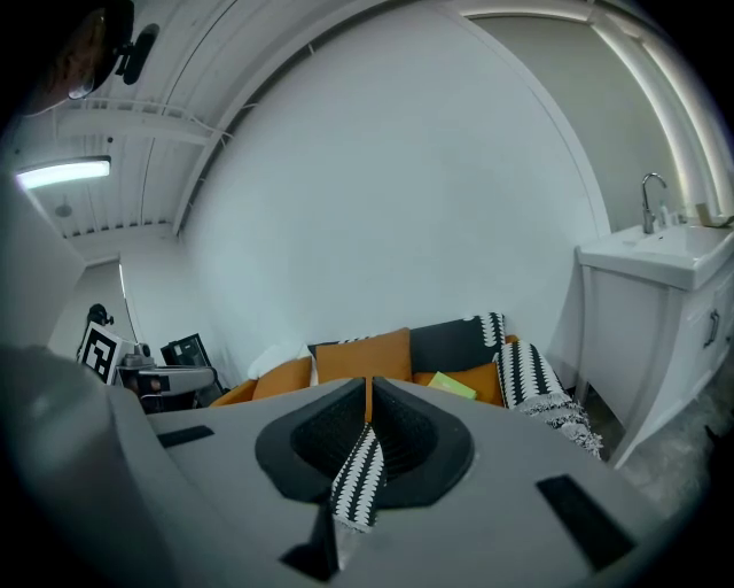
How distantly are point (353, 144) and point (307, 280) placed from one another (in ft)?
2.572

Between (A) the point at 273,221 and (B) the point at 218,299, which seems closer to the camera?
(A) the point at 273,221

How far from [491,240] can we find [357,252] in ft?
1.943

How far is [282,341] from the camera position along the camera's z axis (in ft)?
4.079

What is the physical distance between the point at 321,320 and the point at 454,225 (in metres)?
0.865

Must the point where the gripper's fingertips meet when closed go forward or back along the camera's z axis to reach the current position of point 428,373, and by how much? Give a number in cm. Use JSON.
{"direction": "forward", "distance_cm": 56.6}

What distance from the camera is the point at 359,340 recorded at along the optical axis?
2.622 ft

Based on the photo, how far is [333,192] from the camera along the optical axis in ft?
2.657

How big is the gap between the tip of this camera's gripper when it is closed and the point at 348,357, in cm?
74.2

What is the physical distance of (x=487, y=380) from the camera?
1.631 ft

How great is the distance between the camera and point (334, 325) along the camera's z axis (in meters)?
0.990

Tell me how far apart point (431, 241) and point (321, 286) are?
62.7 cm

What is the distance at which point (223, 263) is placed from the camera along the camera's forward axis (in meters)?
1.449

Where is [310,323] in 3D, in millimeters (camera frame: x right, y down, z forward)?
(-376, 196, 1069)

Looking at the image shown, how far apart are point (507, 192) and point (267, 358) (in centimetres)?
166.2

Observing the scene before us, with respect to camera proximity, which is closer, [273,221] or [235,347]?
[273,221]

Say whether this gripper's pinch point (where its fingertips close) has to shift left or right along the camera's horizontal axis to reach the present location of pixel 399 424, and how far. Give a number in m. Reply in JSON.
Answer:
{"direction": "right", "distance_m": 0.022}

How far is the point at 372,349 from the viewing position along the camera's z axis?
74.4 cm

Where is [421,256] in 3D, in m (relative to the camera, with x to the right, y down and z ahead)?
(0.225, -0.154, 0.715)

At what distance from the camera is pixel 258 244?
1.132 meters

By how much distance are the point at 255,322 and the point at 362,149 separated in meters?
1.525

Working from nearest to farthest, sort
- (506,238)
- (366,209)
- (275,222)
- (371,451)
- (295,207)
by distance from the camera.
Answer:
(371,451)
(506,238)
(366,209)
(295,207)
(275,222)

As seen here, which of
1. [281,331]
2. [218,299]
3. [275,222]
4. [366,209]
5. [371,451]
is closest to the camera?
[371,451]

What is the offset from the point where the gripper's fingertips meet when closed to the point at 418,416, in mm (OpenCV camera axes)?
(27, -2, -45)

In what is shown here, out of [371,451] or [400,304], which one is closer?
[371,451]

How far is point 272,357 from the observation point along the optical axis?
110.8cm

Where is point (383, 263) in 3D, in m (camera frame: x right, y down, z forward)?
(0.068, -0.135, 0.789)
